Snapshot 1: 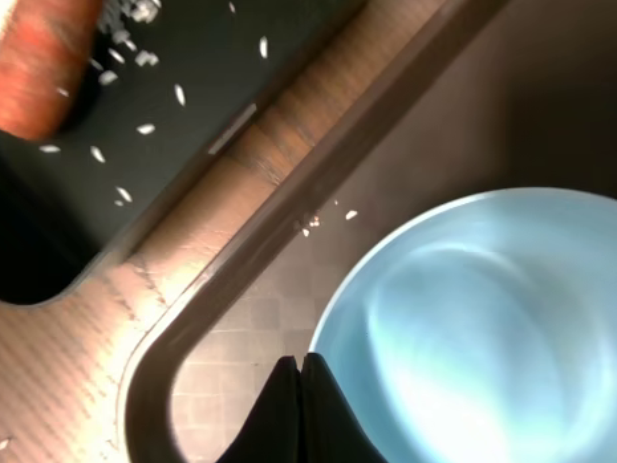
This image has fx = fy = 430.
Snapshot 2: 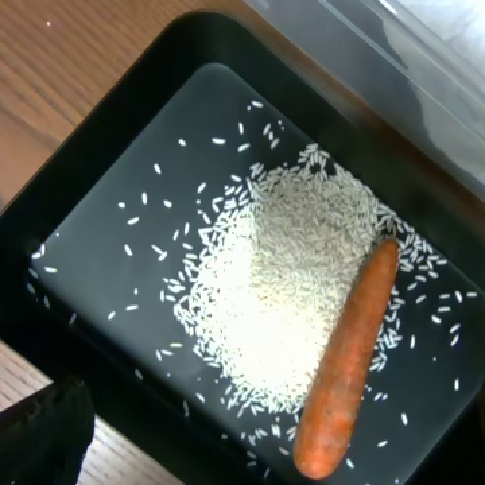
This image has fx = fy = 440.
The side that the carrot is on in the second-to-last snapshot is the left.
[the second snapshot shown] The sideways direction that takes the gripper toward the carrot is right.
